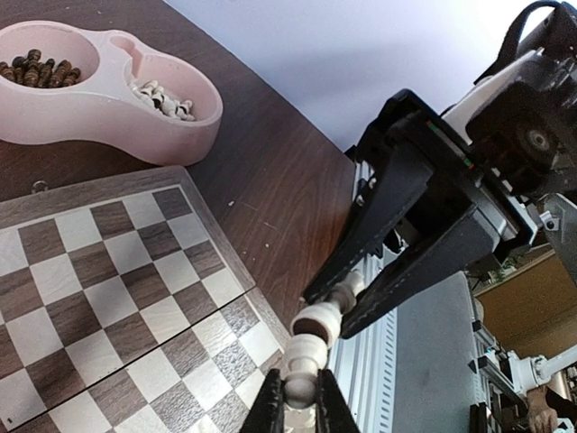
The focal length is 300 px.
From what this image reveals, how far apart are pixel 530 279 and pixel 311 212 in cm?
282.5

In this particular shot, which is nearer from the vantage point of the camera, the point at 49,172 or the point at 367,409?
the point at 49,172

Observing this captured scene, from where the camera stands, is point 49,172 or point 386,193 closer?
point 386,193

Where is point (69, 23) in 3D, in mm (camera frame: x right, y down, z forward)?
(-335, -298, 291)

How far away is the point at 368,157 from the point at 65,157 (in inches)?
10.41

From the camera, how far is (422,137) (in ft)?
0.399

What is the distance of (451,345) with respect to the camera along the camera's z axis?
550mm

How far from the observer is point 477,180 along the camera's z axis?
0.393 ft

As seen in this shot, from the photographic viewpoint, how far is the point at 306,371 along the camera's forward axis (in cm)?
9.2

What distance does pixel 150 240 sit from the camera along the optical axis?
0.224 meters

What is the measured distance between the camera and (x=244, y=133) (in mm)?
441

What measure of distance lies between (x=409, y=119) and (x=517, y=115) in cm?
6.4

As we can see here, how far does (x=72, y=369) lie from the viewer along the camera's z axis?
0.137m

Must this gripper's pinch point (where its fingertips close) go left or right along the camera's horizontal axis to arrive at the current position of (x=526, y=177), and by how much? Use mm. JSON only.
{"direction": "right", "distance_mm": 74}

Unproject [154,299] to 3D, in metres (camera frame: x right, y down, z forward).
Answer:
(-0.105, 0.054, 0.203)

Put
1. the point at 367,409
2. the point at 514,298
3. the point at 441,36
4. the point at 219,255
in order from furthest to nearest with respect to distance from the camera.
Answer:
the point at 514,298 → the point at 441,36 → the point at 367,409 → the point at 219,255

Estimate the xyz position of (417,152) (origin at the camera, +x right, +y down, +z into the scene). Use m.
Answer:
(0.051, -0.031, 0.120)

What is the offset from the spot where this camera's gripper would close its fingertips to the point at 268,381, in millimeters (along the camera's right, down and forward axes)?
(-10, -6, -10)

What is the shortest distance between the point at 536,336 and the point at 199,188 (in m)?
2.741

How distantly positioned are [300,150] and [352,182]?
144 millimetres

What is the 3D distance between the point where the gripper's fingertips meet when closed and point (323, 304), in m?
0.034

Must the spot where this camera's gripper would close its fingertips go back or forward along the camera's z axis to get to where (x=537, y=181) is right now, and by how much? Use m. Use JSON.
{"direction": "back", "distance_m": 0.018}

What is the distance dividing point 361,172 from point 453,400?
1.692ft

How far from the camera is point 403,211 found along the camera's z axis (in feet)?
0.385

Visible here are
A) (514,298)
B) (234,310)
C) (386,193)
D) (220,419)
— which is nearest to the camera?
(386,193)

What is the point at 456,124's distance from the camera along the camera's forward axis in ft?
0.436

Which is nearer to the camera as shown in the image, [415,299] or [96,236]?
[96,236]
